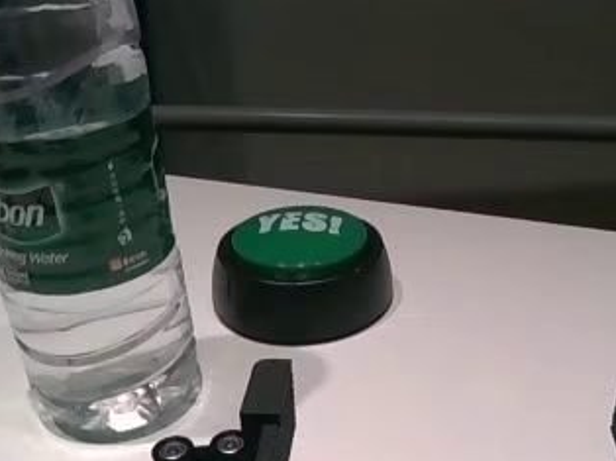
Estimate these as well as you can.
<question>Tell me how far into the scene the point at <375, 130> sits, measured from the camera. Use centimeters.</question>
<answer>68.7 centimeters</answer>
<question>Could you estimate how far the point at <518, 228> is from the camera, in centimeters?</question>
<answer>40.3 centimeters</answer>
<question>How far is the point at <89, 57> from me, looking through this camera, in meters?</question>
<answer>0.225 meters</answer>
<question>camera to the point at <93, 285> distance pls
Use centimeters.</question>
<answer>25.0 centimeters</answer>
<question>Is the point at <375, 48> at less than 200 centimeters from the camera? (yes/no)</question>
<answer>yes</answer>
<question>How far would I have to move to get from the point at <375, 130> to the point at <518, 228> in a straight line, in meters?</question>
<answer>0.301 meters</answer>
